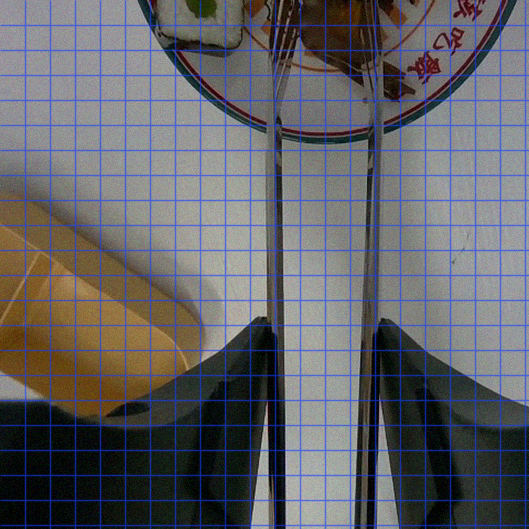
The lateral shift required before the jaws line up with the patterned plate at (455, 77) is 7.0cm to the right.
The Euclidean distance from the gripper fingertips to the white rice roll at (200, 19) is 16.5cm.
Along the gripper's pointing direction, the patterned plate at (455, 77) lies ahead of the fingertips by 14.3cm.
